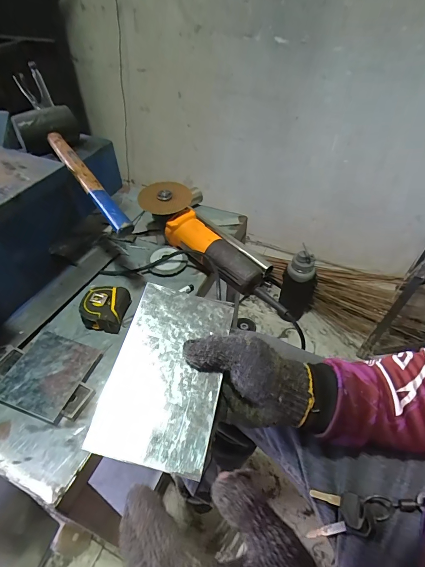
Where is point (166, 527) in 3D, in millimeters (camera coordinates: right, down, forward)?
(-30, 162, 218)

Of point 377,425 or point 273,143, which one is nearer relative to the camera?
point 377,425

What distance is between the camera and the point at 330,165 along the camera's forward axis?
1.115m

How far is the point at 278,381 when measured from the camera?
30.8 centimetres

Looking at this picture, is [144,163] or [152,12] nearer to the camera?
[152,12]

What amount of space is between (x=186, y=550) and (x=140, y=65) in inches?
55.33

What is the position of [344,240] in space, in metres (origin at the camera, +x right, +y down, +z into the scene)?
(0.532, -0.173, 1.316)

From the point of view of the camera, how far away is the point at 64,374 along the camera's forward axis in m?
0.448

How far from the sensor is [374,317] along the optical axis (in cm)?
107.5

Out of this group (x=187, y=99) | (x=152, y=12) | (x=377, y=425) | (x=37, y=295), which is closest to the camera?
(x=377, y=425)

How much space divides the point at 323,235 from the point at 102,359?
1.100 m

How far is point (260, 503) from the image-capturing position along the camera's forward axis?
23.2 centimetres

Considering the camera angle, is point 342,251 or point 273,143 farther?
point 342,251

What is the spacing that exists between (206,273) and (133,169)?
1.104 meters

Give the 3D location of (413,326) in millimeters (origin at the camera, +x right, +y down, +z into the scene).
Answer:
(696, 149, 1132)

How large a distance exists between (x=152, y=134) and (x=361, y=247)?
0.972 metres

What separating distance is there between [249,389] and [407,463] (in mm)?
208

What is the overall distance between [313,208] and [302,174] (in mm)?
143

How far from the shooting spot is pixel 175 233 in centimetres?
61.6

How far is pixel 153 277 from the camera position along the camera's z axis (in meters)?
0.602

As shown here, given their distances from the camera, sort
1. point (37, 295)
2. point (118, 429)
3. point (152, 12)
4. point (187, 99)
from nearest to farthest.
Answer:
point (118, 429) < point (37, 295) < point (152, 12) < point (187, 99)

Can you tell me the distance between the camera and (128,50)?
1166mm

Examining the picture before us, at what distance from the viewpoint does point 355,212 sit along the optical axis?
3.968 ft
